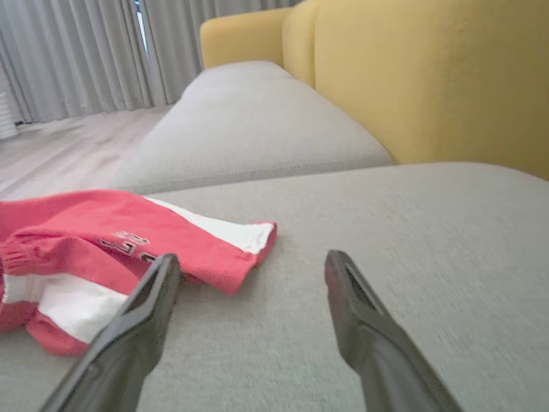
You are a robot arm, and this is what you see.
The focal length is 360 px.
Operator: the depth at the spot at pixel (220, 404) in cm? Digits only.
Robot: 18.5
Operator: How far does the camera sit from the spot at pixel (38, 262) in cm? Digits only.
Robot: 22.1
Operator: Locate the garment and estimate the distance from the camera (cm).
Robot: (70, 250), 23.0cm
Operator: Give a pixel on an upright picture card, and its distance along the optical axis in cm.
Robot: Not in this picture
